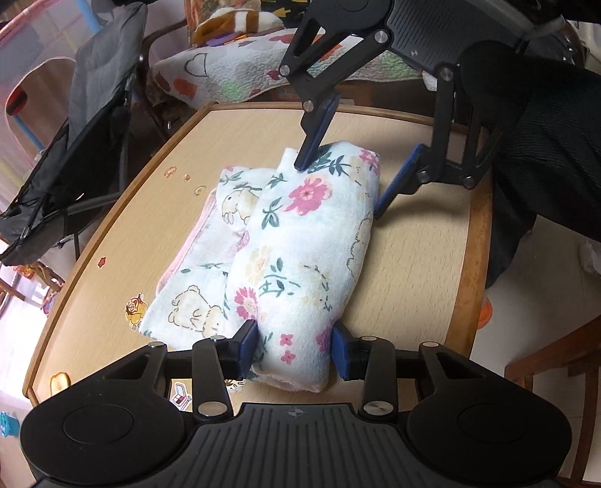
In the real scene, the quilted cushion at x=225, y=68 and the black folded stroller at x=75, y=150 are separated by 575 millimetres, point to point.
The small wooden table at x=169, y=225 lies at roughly 269 millimetres from the camera.
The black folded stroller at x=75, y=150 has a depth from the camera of 492 millimetres.
